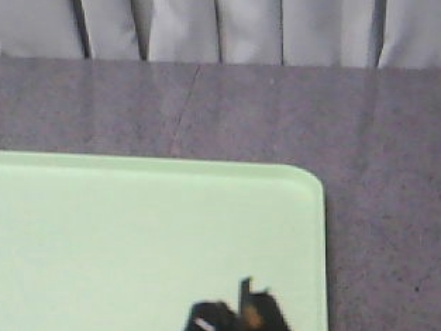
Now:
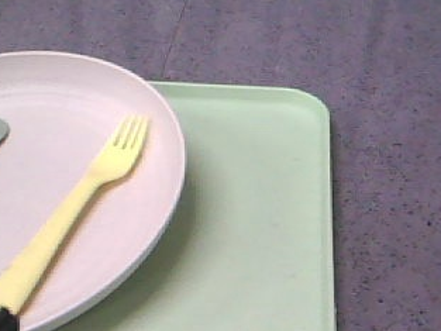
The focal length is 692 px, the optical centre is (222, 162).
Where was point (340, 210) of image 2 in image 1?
[334, 276]
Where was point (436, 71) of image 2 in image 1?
[422, 151]
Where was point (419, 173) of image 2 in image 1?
[407, 244]
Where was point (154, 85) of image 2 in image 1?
[160, 164]
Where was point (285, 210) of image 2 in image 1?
[282, 276]
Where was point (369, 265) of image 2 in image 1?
[361, 326]
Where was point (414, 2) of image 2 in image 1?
[402, 89]
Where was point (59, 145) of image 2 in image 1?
[73, 216]
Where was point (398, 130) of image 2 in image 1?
[387, 204]
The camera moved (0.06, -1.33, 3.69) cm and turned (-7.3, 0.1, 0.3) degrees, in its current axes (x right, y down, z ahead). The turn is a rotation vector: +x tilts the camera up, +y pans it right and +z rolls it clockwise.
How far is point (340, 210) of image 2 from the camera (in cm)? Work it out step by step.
Same point in image 1: (334, 276)
Lens distortion: small
With the camera's turn undone = (334, 276) rotated by (7.3, -0.1, -0.3) degrees = (332, 186)
Shift in y = 186 - 210 = -24 px
Pixels from centre = 186 - 162 = 24 px
Depth = (focal length × move down - pixels from centre × move ahead) / shift = (692 × (-1.33) - 24 × 3.69) / (-24) = (-920.36 - 88.56) / (-24) = -1008.92 / (-24) = 42.0 cm
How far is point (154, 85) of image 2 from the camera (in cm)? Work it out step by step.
Same point in image 1: (160, 164)
Lens distortion: small
With the camera's turn undone = (160, 164) rotated by (7.3, -0.1, -0.3) degrees = (158, 76)
Shift in y = 76 - 85 = -9 px, too small to triangulate
Depth by eye ≈ 51.8 cm
